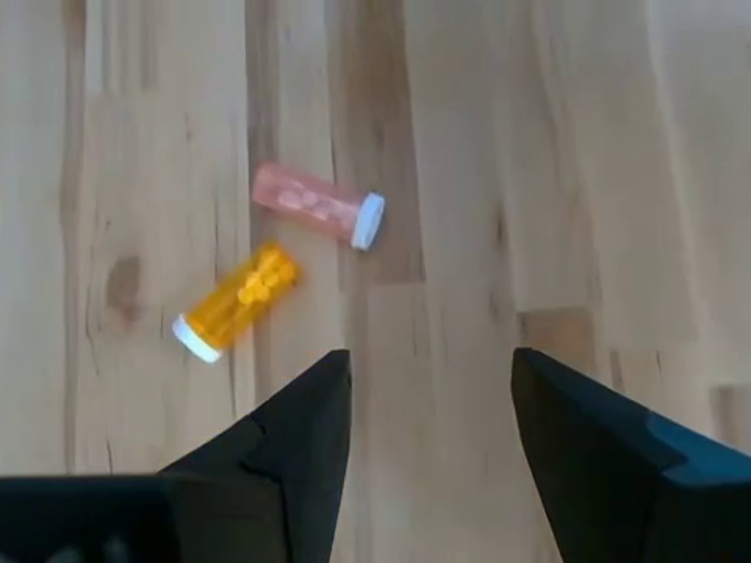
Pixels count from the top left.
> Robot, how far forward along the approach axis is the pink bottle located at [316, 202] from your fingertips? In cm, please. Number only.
15.7
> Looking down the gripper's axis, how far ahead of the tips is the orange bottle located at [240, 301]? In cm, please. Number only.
12.6
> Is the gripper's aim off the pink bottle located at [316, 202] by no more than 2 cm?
no
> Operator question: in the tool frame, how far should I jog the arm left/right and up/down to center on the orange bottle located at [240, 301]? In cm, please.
8.3 left, 3.7 down
